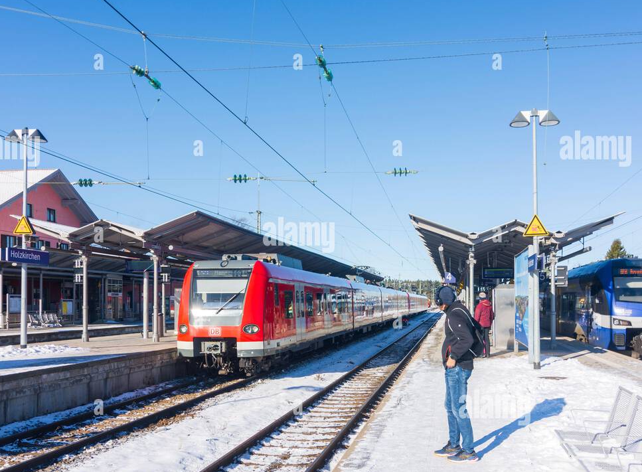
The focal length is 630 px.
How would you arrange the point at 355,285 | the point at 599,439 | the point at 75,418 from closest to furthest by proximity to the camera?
the point at 599,439
the point at 75,418
the point at 355,285

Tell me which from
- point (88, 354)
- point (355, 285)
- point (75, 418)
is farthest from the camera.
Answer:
point (355, 285)

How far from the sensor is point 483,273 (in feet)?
83.3

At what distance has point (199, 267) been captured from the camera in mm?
14934

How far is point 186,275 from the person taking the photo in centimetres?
1492

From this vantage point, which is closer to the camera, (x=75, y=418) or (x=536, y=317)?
(x=75, y=418)

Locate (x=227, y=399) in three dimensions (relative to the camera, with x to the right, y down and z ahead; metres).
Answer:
(-1.85, 3.22, 12.21)

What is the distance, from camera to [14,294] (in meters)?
34.0

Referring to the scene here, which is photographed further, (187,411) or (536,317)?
(536,317)

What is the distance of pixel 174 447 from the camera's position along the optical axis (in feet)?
26.5

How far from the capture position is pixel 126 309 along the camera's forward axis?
4119 cm

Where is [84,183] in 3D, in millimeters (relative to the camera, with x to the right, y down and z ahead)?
(-8223, -1819, 21724)

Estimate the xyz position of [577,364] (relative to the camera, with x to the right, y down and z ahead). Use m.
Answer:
(6.46, 3.24, 15.99)

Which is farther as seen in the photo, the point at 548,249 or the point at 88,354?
the point at 548,249

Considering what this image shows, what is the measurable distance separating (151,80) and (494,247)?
45.9 feet

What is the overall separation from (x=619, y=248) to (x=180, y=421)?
231 ft

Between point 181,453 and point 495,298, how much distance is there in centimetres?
1501

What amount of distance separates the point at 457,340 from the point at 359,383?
7867 millimetres

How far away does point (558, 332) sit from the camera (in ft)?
94.4

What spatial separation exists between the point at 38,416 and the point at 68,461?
3.64 metres

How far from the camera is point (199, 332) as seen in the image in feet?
46.8

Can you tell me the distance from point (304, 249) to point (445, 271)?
662 inches

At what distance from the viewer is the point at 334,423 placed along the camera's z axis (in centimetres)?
971
